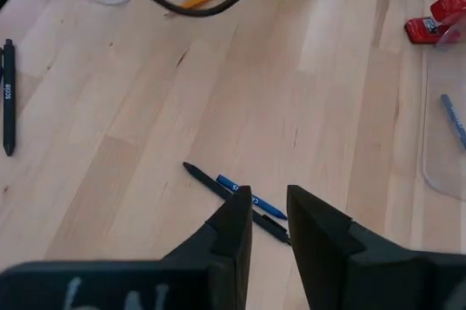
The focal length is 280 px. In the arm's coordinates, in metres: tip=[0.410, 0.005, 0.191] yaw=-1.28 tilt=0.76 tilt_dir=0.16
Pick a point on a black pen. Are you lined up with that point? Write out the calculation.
Black pen: at (203, 179)
Spot straight below the gripper: (231, 243)
Gap right in the picture ≈ -0.033 m
Gap up in the picture ≈ 0.065 m
Picture right, in the arm's axes = (cos(yaw), sin(yaw)) = (cos(-1.28), sin(-1.28)) = (0.287, -0.958)
Picture up, in the arm's axes = (-sin(yaw), cos(yaw)) = (0.958, 0.287)
Move = gap right * picture right + gap up * picture up = -0.033 * (0.287, -0.958) + 0.065 * (0.958, 0.287) = (0.053, 0.050) m
Goal = tip + move = (0.410, 0.005) + (0.053, 0.050) = (0.463, 0.055) m
Length of the move = sqrt(0.053^2 + 0.050^2) = 0.073 m
Lined up (within 0.02 m)? 0.073 >= 0.02, so no
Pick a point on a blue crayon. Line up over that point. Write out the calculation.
Blue crayon: at (263, 206)
Spot straight below the gripper: (231, 243)
Gap right in the picture ≈ 0.032 m
Gap up in the picture ≈ 0.038 m
Picture right, in the arm's axes = (cos(yaw), sin(yaw)) = (cos(-1.28), sin(-1.28)) = (0.287, -0.958)
Picture up, in the arm's axes = (-sin(yaw), cos(yaw)) = (0.958, 0.287)
Move = gap right * picture right + gap up * picture up = 0.032 * (0.287, -0.958) + 0.038 * (0.958, 0.287) = (0.046, -0.020) m
Goal = tip + move = (0.410, 0.005) + (0.046, -0.020) = (0.456, -0.015) m
Length of the move = sqrt(0.046^2 + (-0.020)^2) = 0.050 m
Lined up to begin with (within 0.02 m)? 0.050 >= 0.02, so no
